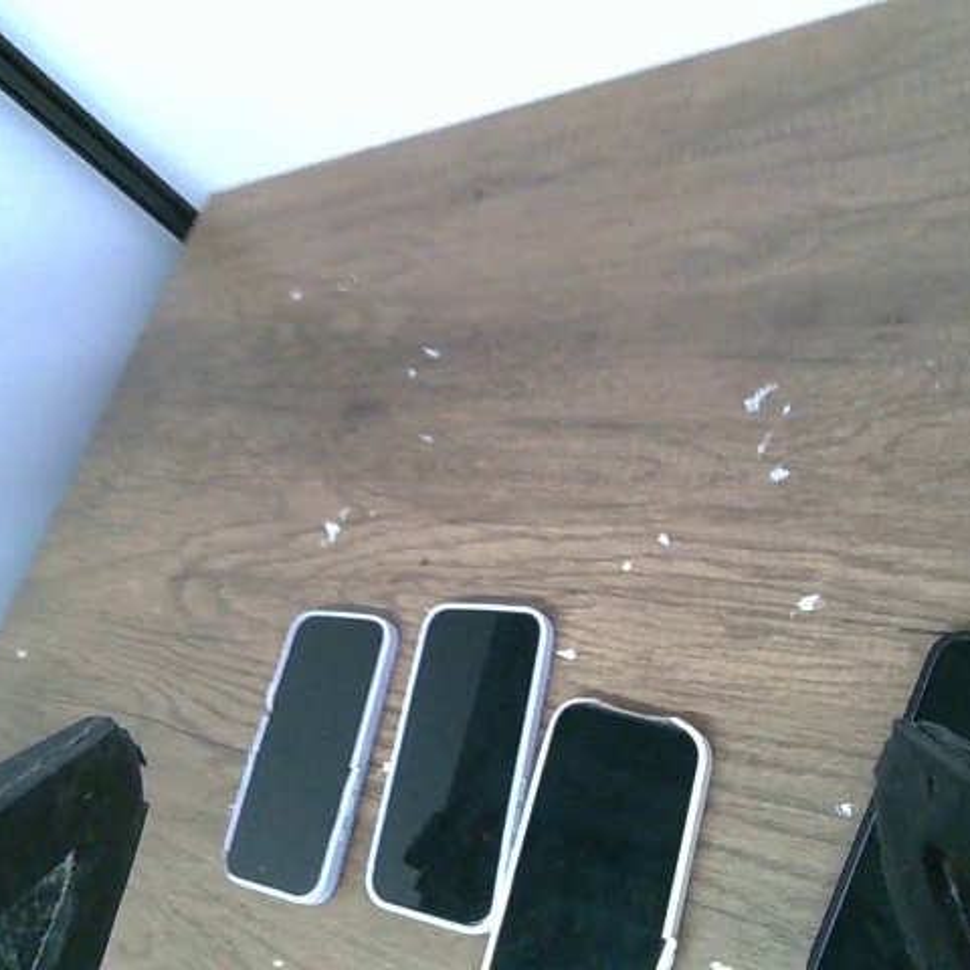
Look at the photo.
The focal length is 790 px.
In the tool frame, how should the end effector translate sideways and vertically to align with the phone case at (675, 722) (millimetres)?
right 75mm, down 169mm
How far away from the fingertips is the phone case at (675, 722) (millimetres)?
271mm
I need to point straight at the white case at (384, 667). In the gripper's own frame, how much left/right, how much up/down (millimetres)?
left 67mm, down 206mm
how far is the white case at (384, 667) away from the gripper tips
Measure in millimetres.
355mm
